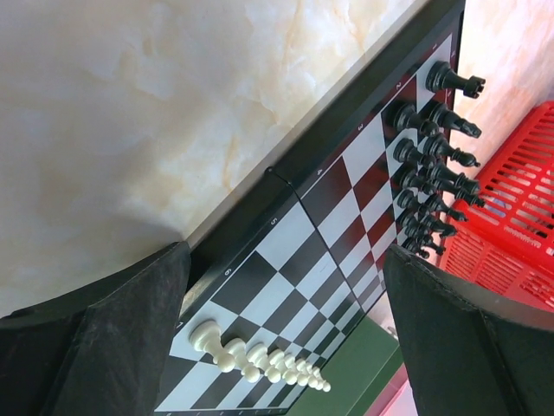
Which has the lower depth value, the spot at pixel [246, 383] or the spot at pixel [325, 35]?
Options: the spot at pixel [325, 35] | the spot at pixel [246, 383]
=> the spot at pixel [325, 35]
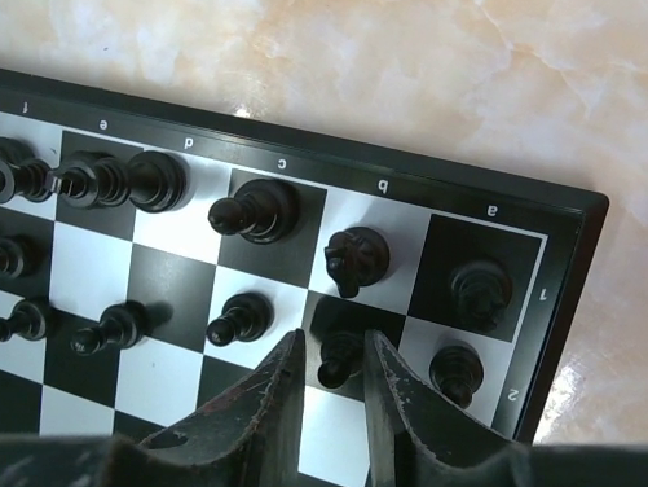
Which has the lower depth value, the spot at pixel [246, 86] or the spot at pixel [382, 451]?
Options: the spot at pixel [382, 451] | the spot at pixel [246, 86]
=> the spot at pixel [382, 451]
